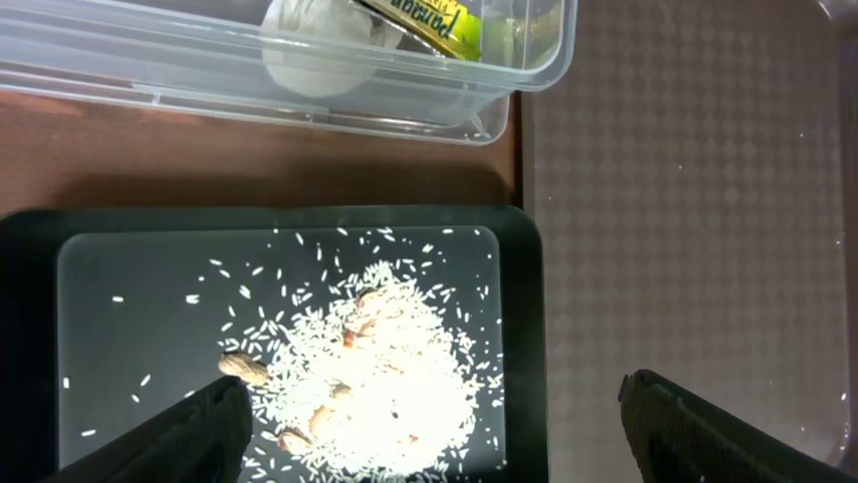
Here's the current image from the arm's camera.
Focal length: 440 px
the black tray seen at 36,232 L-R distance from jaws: left 192 millimetres
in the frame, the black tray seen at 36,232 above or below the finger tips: above
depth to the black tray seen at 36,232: 209 millimetres
